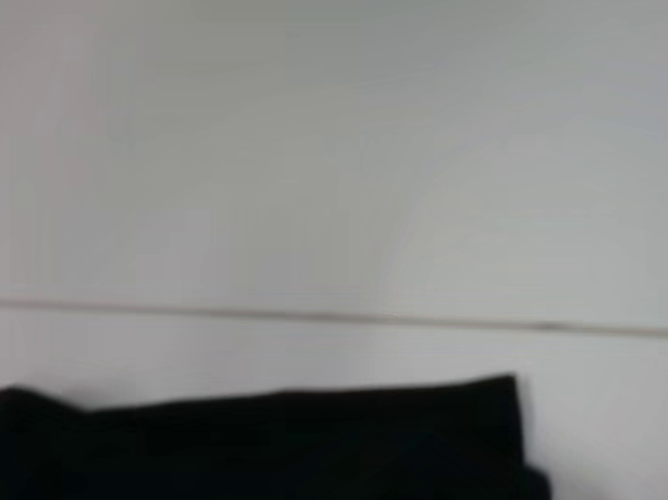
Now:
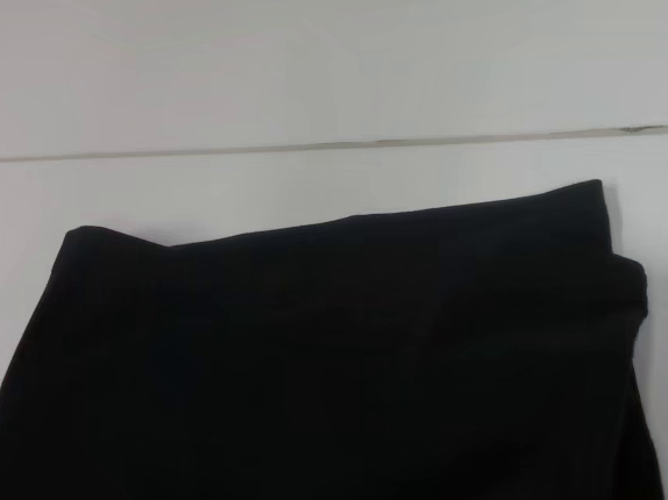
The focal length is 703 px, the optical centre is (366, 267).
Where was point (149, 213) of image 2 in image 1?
[79, 370]
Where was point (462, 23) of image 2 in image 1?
[396, 207]
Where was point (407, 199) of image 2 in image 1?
[337, 374]
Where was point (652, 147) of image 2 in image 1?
[562, 342]
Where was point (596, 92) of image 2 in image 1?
[513, 284]
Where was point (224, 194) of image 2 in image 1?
[157, 355]
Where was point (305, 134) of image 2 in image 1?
[243, 300]
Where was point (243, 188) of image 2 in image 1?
[177, 351]
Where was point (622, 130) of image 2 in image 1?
[536, 324]
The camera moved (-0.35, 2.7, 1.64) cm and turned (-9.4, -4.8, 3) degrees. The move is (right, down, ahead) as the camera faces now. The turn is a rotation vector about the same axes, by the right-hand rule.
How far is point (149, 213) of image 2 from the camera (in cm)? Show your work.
In image 1: (79, 370)
Lens distortion: small
With the camera's turn undone = (79, 370) rotated by (9.4, 4.8, -3) degrees = (151, 265)
Parallax in y = 265 - 213 = 52 px
Pixels from centre = 265 - 267 = -2 px
Depth = (focal length · move down - pixels from centre · move ahead) / parallax = (703 · 2.7 - (-2) · 1.64) / 52 = (1898.1 - (-3.28)) / 52 = 1901.38 / 52 = 36.6 cm
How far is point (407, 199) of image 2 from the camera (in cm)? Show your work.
In image 1: (337, 374)
Lens distortion: small
With the camera's turn undone = (337, 374) rotated by (9.4, 4.8, -3) degrees = (399, 258)
Parallax in y = 258 - 199 = 59 px
Pixels from centre = 258 - 267 = -9 px
Depth = (focal length · move down - pixels from centre · move ahead) / parallax = (703 · 2.7 - (-9) · 1.64) / 59 = (1898.1 - (-14.76)) / 59 = 1912.86 / 59 = 32.4 cm
